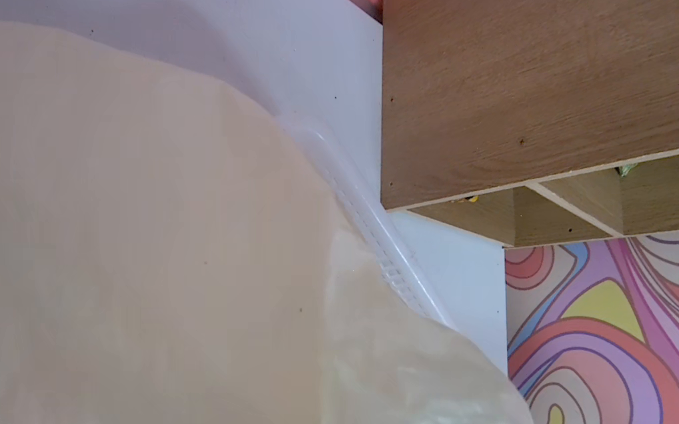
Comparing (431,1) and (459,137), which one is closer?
(459,137)

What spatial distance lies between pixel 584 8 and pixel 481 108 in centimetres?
11.1

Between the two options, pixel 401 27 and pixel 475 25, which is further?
pixel 401 27

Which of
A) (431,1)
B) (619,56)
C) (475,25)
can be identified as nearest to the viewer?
(619,56)

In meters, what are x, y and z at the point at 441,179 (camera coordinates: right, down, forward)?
(0.107, -0.030, 0.473)

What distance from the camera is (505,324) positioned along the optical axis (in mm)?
711

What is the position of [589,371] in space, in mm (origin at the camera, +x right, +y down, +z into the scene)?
(384, 231, 670)

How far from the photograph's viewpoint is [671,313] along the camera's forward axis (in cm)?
61.7

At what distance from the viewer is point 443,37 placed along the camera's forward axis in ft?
1.660

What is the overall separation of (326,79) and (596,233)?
44.3 cm

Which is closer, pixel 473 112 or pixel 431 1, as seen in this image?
pixel 473 112

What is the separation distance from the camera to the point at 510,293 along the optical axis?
0.782 m

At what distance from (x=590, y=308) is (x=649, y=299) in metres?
0.078

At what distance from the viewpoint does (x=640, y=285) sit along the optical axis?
64.9 cm

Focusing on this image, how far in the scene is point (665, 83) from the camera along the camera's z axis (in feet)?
1.136

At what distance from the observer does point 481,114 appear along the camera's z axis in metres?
0.454

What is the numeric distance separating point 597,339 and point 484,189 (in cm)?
40.2

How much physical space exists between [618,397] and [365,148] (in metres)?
0.510

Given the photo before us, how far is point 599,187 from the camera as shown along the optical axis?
565 mm

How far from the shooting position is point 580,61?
0.395 meters

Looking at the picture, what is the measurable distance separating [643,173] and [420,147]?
0.345 meters

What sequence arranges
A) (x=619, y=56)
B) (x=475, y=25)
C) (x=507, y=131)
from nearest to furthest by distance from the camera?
(x=619, y=56) < (x=507, y=131) < (x=475, y=25)

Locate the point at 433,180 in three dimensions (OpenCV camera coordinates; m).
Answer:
(0.100, -0.029, 0.480)
